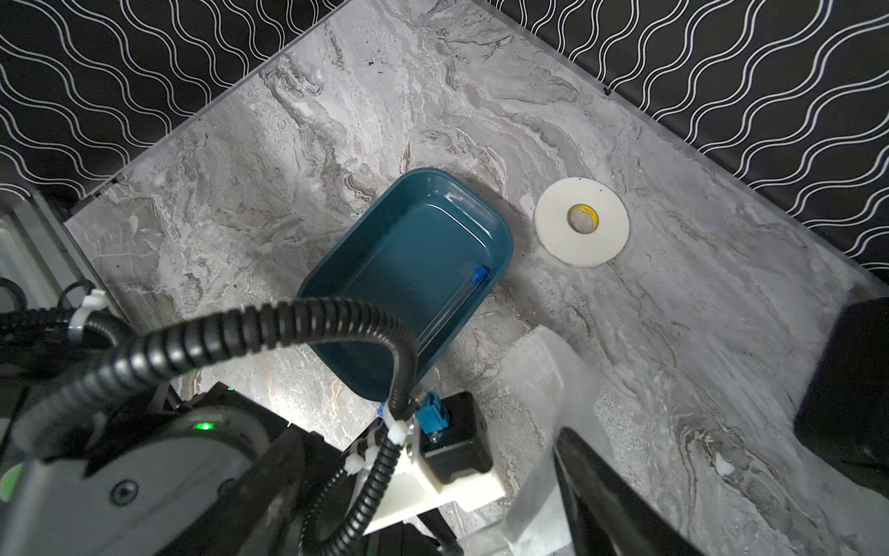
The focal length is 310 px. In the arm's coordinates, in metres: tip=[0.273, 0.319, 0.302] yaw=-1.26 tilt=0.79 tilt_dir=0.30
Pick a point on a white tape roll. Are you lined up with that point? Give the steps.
White tape roll: pixel (579, 205)
Where the gripper would land if lowered vertically: (430, 425)
Error right in the image ≈ 0.205 m
Error up in the image ≈ 0.240 m
Image right, in the arm's axes = (cos(yaw), sin(yaw)) = (cos(-1.26), sin(-1.26)) = (0.306, -0.952)
Image up, in the arm's axes = (-sin(yaw), cos(yaw)) = (0.952, 0.306)
Move = error right × image right + error up × image up = 0.205 × (0.306, -0.952) + 0.240 × (0.952, 0.306) = (0.291, -0.122) m
New position = tip + move = (0.273, 0.319) + (0.291, -0.122) = (0.564, 0.197) m
Length of the move = √(0.291² + (-0.122)²) = 0.316 m
Lined up (within 0.02 m)? 0.316 ≥ 0.02, so no
